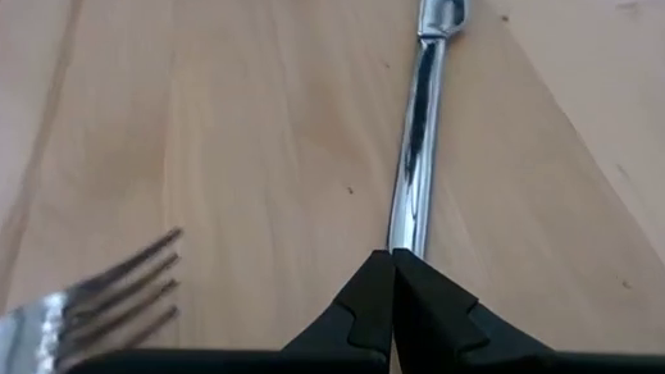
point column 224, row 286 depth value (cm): 12
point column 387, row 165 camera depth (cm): 13
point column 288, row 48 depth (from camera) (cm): 17
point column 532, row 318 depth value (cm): 10
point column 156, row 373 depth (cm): 3
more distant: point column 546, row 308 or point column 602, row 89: point column 602, row 89
